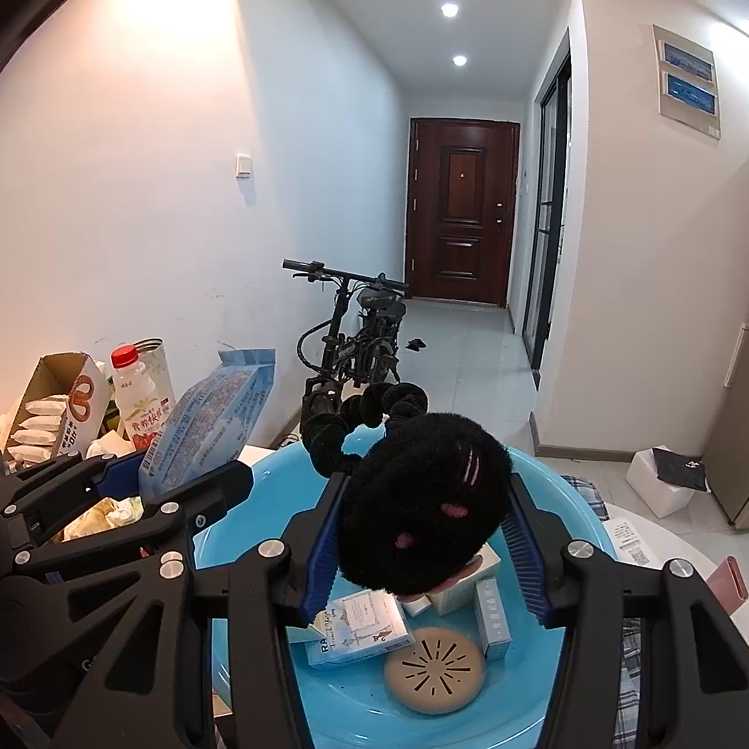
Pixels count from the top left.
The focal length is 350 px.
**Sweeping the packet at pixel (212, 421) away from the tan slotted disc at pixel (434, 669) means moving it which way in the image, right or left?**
left

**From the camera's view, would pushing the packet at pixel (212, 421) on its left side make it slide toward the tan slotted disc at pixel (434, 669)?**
yes

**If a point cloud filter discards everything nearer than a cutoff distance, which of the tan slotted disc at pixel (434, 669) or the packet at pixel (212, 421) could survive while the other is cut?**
the tan slotted disc

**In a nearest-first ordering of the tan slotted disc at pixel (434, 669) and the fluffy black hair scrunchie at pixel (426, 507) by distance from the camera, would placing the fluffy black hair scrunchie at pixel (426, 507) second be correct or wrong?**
wrong

